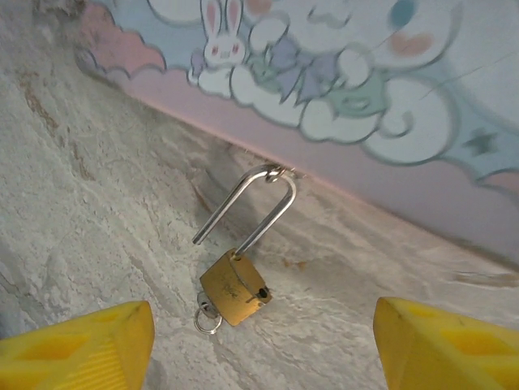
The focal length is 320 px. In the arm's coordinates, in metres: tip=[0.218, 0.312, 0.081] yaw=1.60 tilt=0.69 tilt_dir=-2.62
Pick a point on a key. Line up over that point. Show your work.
Key: pixel (207, 315)
Where the gripper would land: (312, 287)
Error right in the image ≈ -0.058 m
Error up in the image ≈ -0.016 m
Image right, in the arm's axes = (cos(yaw), sin(yaw)) = (cos(1.60), sin(1.60)) = (-0.029, 1.000)
Image up, in the arm's axes = (-sin(yaw), cos(yaw)) = (-1.000, -0.029)
Move = error right · image right + error up · image up = -0.058 · (-0.029, 1.000) + (-0.016) · (-1.000, -0.029) = (0.018, -0.058) m
Target = tip + move = (0.218, 0.312) + (0.018, -0.058) = (0.236, 0.254) m
Distance to move = √(0.018² + (-0.058)²) = 0.061 m
Already lined up (within 0.02 m)? 0.061 ≥ 0.02, so no
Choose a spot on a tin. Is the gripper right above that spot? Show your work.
Tin: pixel (365, 81)
Where the gripper would land: (312, 287)
Error right in the image ≈ 0.033 m
Error up in the image ≈ 0.060 m
Image right, in the arm's axes = (cos(yaw), sin(yaw)) = (cos(1.60), sin(1.60)) = (-0.029, 1.000)
Image up, in the arm's axes = (-sin(yaw), cos(yaw)) = (-1.000, -0.029)
Move = error right · image right + error up · image up = 0.033 · (-0.029, 1.000) + 0.060 · (-1.000, -0.029) = (-0.061, 0.031) m
Target = tip + move = (0.218, 0.312) + (-0.061, 0.031) = (0.157, 0.343) m
Distance to move = √((-0.061)² + 0.031²) = 0.068 m
Lined up (within 0.02 m)? 0.068 ≥ 0.02, so no
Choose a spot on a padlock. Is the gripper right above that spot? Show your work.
Padlock: pixel (233, 288)
Where the gripper would land: (312, 287)
Error right in the image ≈ -0.033 m
Error up in the image ≈ 0.001 m
Image right, in the arm's axes = (cos(yaw), sin(yaw)) = (cos(1.60), sin(1.60)) = (-0.029, 1.000)
Image up, in the arm's axes = (-sin(yaw), cos(yaw)) = (-1.000, -0.029)
Move = error right · image right + error up · image up = -0.033 · (-0.029, 1.000) + 0.001 · (-1.000, -0.029) = (0.000, -0.033) m
Target = tip + move = (0.218, 0.312) + (0.000, -0.033) = (0.218, 0.279) m
Distance to move = √(0.000² + (-0.033)²) = 0.033 m
Lined up (within 0.02 m)? 0.033 ≥ 0.02, so no
